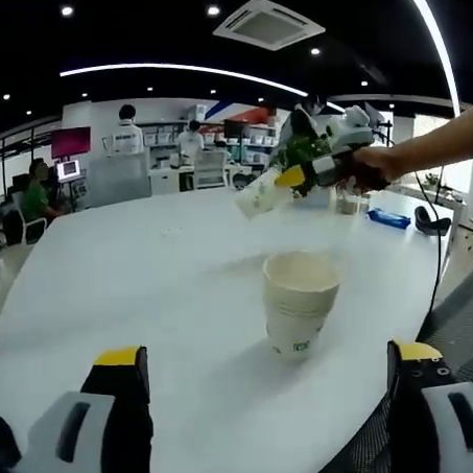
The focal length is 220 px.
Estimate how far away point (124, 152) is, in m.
1.86
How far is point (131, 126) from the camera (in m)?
1.82
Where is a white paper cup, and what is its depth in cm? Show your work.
Position in the image: (259, 196)
Edge pixels: (239, 208), (275, 186)
Size in the image = √((275 − 239)² + (208 − 186)²) = 42 px
Actual size ≈ 7.1 cm
Depth = focal length × actual size / size in the image = 220 × 7.1 / 42 = 37.2 cm
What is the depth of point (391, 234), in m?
0.64
